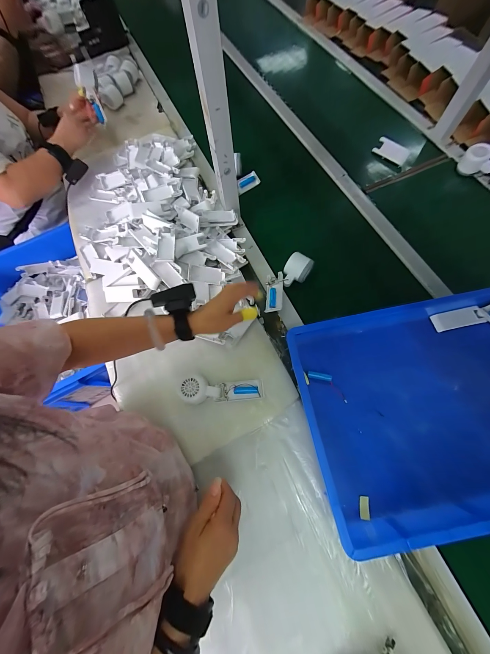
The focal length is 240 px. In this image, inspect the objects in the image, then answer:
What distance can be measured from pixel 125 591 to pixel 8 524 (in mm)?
113

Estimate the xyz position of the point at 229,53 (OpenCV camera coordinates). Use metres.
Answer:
(-0.060, -1.037, 0.891)

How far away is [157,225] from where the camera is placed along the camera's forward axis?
0.554 meters

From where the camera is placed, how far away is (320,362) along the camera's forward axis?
0.510 meters

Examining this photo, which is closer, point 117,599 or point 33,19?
point 117,599

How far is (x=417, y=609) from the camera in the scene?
0.361 m

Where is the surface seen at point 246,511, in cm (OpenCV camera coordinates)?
(0.2, 34.0, 43.3)

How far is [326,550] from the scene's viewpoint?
1.306 ft

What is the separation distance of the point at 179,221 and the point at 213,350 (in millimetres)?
349

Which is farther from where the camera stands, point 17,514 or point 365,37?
point 365,37

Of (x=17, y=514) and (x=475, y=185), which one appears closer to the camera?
(x=17, y=514)

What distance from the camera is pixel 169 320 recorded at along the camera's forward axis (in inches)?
14.77

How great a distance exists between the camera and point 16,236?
0.826 m

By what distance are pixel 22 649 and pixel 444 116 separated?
1.197 metres

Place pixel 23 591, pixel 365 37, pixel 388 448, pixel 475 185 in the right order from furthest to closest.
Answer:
pixel 365 37 > pixel 475 185 > pixel 388 448 > pixel 23 591

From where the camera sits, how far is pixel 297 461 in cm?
44.9

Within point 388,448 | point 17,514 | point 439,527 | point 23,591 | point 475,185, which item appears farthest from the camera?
point 475,185

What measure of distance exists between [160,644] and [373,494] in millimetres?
360

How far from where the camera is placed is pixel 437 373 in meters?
0.485

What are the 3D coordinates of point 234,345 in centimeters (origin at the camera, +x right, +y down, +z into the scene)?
(-2.4, 4.1, 52.2)

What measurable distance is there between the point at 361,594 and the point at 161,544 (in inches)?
13.79

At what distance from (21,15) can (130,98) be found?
1.612 feet

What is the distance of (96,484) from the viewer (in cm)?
22.3
